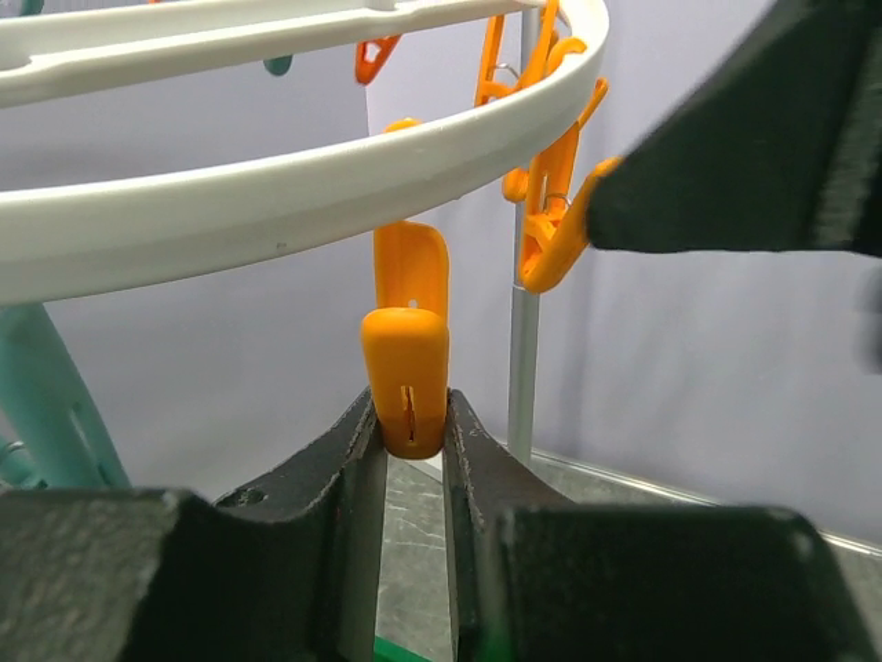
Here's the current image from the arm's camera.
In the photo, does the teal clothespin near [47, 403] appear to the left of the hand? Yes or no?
yes
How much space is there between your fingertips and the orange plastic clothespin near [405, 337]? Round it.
5 centimeters
